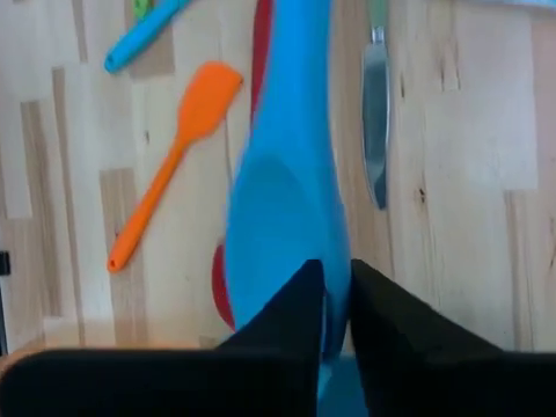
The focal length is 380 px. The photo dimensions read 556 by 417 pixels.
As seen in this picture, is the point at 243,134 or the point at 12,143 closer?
the point at 243,134

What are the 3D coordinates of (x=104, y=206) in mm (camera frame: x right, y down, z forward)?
(-158, -2, 351)

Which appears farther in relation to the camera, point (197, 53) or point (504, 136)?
point (197, 53)

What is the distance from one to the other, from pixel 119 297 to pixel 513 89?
1.171ft

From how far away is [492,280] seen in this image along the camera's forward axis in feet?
0.804

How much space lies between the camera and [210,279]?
1.043ft

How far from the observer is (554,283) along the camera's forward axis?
23.3 centimetres

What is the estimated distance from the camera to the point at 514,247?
9.44 inches

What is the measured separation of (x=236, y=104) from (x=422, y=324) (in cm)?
26.4

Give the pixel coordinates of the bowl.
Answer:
(277, 197)

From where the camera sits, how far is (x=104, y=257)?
0.354 metres

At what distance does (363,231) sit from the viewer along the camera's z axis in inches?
10.75

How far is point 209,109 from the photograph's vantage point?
1.008 ft

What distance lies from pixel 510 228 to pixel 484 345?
0.218m

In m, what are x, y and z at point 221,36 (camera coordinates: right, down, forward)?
(-0.045, -0.138, 0.303)

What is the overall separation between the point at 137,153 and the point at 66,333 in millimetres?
192

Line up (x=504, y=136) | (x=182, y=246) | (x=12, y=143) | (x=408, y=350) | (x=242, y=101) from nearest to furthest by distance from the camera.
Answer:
(x=408, y=350) → (x=504, y=136) → (x=242, y=101) → (x=182, y=246) → (x=12, y=143)

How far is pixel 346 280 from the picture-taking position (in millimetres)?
95
